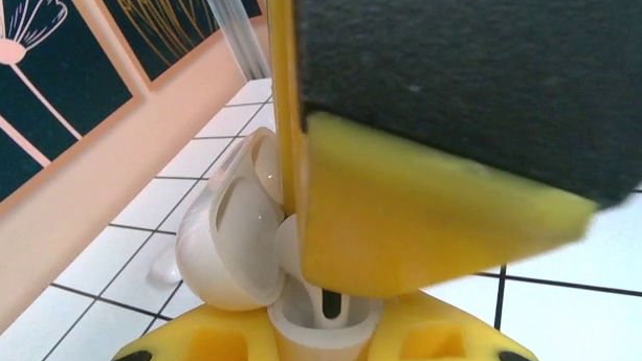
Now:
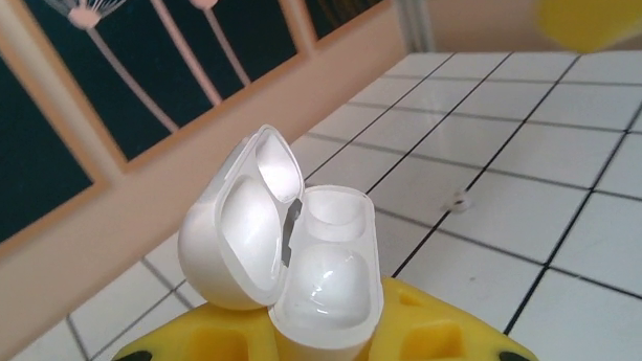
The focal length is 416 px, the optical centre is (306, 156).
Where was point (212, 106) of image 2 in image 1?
[41, 168]
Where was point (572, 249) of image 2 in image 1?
hidden
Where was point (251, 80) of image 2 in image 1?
[82, 133]
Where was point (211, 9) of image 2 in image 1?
[17, 65]
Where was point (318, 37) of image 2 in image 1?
[151, 78]
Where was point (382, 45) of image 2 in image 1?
[221, 76]
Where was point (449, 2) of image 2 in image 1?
hidden
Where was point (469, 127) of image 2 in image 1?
hidden
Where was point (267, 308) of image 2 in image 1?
moved
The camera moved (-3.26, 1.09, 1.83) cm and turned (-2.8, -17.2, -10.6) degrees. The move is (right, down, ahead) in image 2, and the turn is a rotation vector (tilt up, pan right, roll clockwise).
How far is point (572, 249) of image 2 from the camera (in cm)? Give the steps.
Match in image 1: hidden, so can't triangulate
Estimated depth ≈ 32.4 cm
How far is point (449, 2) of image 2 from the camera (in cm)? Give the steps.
Match in image 1: hidden, so can't triangulate
Estimated depth ≈ 74.5 cm
